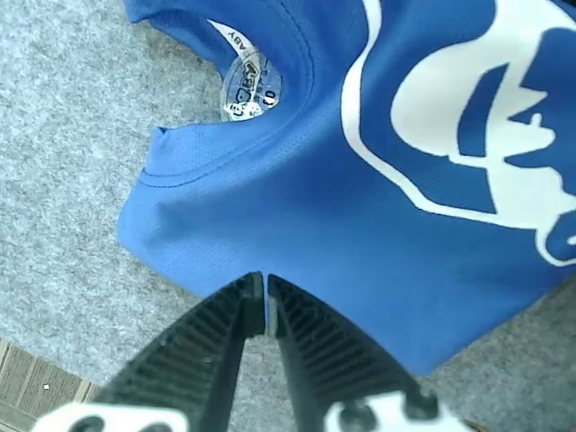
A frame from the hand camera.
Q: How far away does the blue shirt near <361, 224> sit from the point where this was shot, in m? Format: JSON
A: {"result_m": 0.153}
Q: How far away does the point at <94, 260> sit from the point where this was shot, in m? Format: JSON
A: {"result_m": 0.214}
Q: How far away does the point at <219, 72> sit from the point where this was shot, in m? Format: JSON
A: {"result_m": 0.183}
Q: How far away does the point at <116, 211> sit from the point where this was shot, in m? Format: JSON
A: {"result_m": 0.206}
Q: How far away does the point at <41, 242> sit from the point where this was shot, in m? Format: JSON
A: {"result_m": 0.214}
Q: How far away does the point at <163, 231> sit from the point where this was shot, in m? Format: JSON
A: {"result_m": 0.167}
